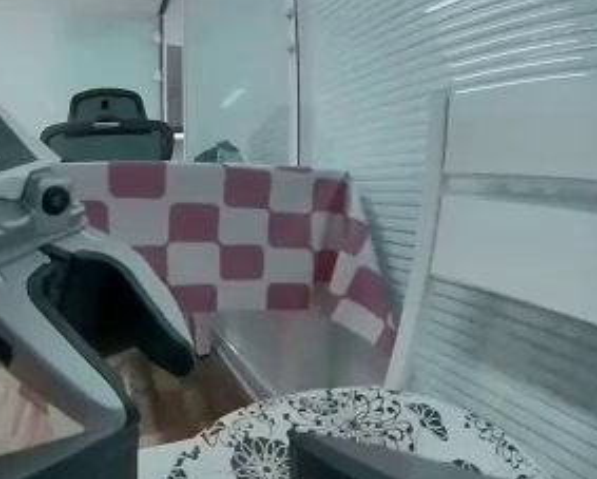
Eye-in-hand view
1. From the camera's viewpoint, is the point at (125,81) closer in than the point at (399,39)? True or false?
False
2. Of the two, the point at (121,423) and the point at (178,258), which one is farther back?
point at (178,258)
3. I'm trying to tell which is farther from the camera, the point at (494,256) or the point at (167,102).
point at (167,102)
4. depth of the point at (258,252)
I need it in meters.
0.568
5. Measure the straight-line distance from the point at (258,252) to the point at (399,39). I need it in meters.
0.466
